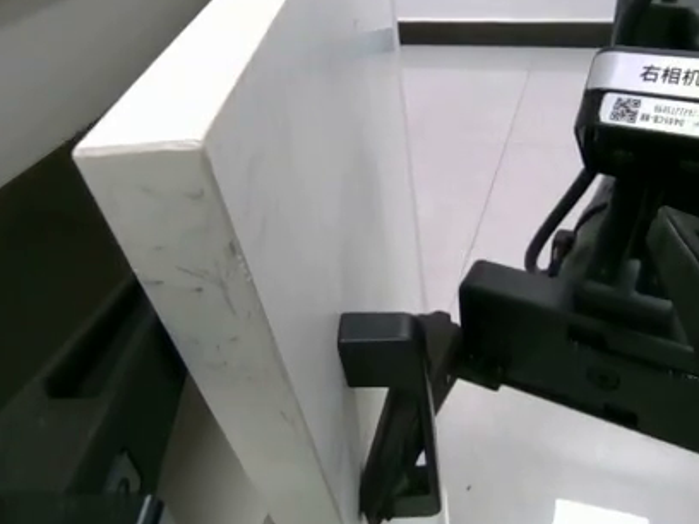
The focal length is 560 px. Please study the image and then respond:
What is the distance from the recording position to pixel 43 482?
0.075 m

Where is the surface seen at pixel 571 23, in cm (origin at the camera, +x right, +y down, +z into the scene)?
(55.1, -59.5, 134.2)

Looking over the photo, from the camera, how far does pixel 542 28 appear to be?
1.353 m

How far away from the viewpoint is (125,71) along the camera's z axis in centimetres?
26.8

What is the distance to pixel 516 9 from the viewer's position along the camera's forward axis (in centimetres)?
138.2

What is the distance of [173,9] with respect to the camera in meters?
0.292

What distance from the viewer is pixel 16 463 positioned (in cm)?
7.8

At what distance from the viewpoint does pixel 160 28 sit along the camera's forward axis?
11.19 inches

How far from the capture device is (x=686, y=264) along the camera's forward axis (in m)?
0.110

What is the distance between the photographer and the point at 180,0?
29.5 centimetres

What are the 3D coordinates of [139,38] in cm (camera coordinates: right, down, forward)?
(-9.8, -10.5, 27.3)
